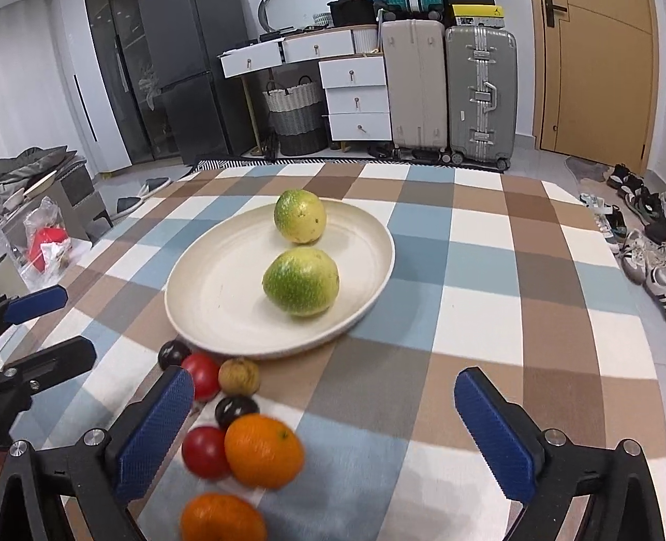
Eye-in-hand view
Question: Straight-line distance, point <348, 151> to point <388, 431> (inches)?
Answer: 70.6

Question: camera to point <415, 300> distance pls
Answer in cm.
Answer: 23.6

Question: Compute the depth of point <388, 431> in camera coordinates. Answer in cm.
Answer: 16.1

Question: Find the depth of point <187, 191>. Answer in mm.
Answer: 492

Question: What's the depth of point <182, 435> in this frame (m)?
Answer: 0.169

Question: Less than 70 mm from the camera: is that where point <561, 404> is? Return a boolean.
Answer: False

